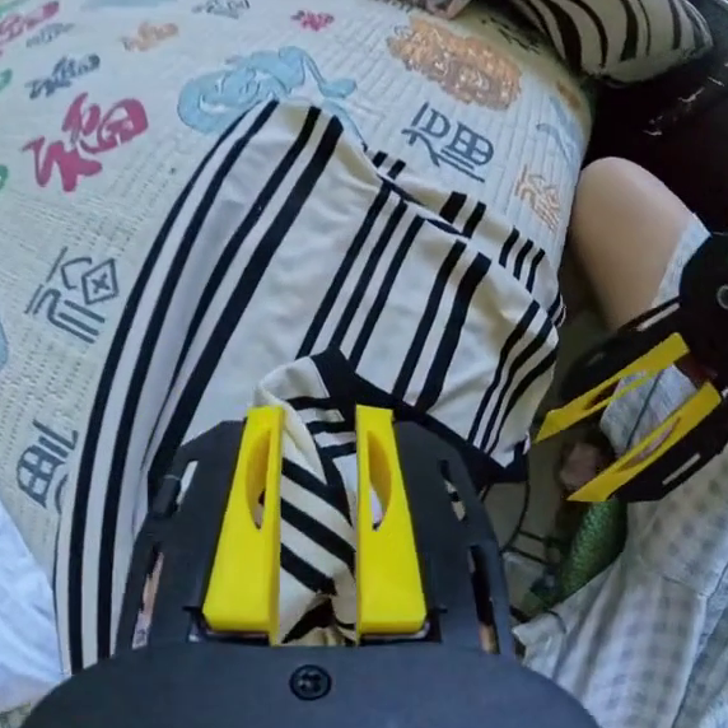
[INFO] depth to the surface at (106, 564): 150 mm.
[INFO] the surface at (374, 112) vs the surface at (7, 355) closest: The surface at (7, 355).
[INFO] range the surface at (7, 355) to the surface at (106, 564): 152 mm.
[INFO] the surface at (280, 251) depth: 203 mm.
